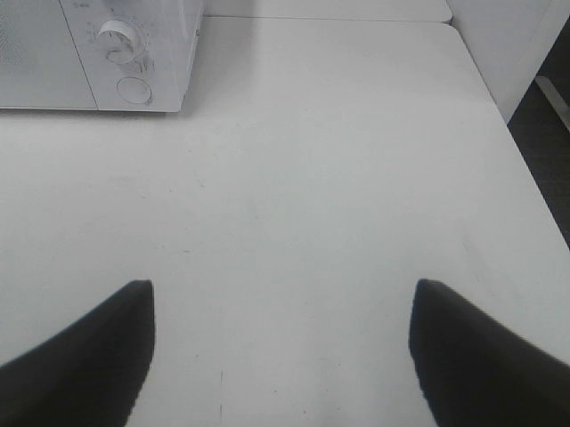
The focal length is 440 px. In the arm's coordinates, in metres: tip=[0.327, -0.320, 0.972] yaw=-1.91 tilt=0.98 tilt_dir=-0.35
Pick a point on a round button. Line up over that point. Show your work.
Round button: at (134, 89)
Going straight down, the gripper lands: below the image
Error right in the image ≈ -0.150 m
Error up in the image ≈ 0.333 m
Image right, in the arm's axes = (cos(yaw), sin(yaw)) = (cos(-1.91), sin(-1.91)) = (-0.333, -0.943)
Image up, in the arm's axes = (-sin(yaw), cos(yaw)) = (0.943, -0.333)
Move = error right × image right + error up × image up = -0.150 × (-0.333, -0.943) + 0.333 × (0.943, -0.333) = (0.364, 0.031) m
Goal = tip + move = (0.327, -0.320) + (0.364, 0.031) = (0.691, -0.289) m
Length of the move = √(0.364² + 0.031²) = 0.365 m
Lined up to begin with (within 0.02 m)? 0.365 ≥ 0.02, so no
